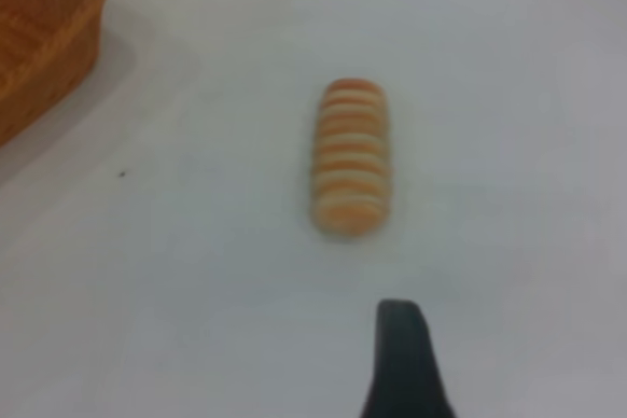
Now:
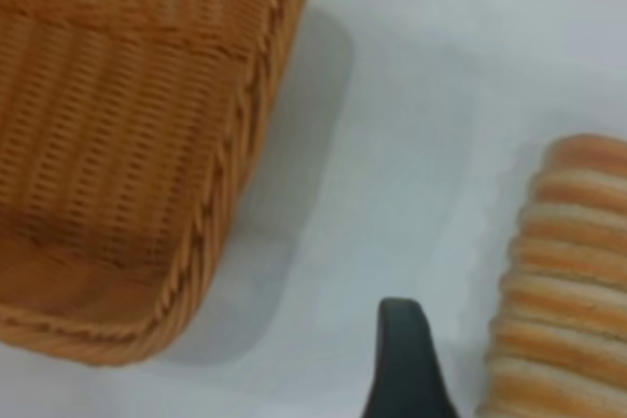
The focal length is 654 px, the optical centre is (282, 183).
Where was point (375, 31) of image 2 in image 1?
[242, 65]
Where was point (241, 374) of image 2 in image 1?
[189, 235]
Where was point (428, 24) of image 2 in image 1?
[270, 60]
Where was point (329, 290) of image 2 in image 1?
[234, 187]
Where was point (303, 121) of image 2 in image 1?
[207, 110]
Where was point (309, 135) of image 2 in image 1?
[212, 116]
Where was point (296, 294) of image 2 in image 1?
[216, 192]
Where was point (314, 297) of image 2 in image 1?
[226, 192]
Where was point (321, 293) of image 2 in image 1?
[230, 189]
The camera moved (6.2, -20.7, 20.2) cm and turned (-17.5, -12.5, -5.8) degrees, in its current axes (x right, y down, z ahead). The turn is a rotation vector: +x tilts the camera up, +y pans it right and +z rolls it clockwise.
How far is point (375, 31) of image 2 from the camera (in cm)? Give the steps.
Same point in image 1: (242, 65)
Lens distortion: small
Corrected for the turn = (242, 65) rotated by (17.5, 12.5, 5.8) degrees = (415, -161)
Parallax in y = -161 - 31 = -192 px
Pixels from centre = -161 - 183 = -344 px
Depth = (focal length × move down - pixels from centre × move ahead) / parallax = (654 × (-20.7) - (-344) × 20.2) / (-192) = (-13537.8 - (-6948.8)) / (-192) = -6589 / (-192) = 34.3 cm
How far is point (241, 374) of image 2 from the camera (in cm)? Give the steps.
Same point in image 1: (189, 235)
Lens distortion: small
Corrected for the turn = (189, 235) rotated by (17.5, 12.5, 5.8) degrees = (338, 30)
Parallax in y = 30 - 374 = -344 px
Pixels from centre = 30 - 183 = -153 px
Depth = (focal length × move down - pixels from centre × move ahead) / parallax = (654 × (-20.7) - (-153) × 20.2) / (-344) = (-13537.8 - (-3090.6)) / (-344) = -10447.2 / (-344) = 30.4 cm
